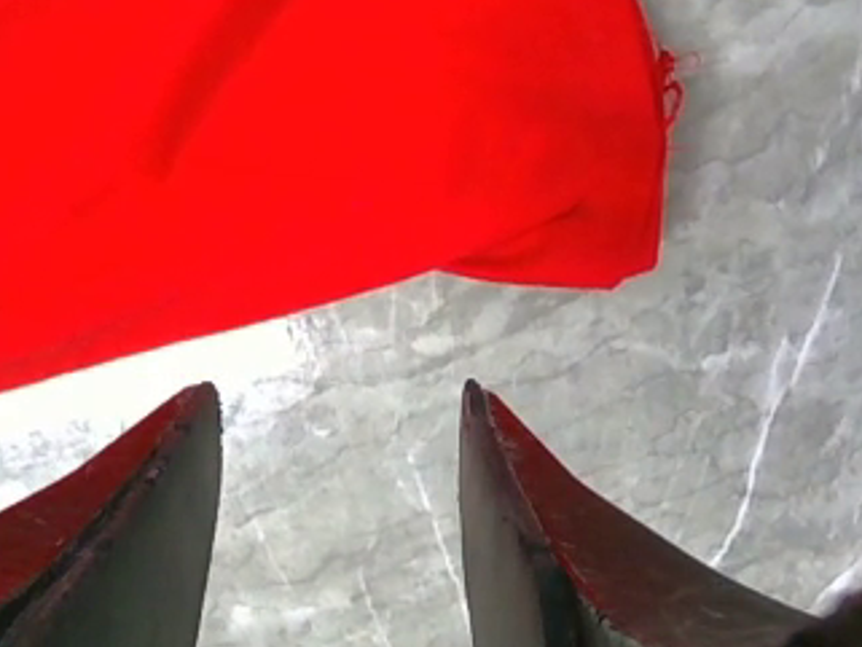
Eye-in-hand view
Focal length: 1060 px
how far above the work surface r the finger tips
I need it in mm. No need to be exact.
98 mm
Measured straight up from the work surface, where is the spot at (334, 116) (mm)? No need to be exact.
0 mm
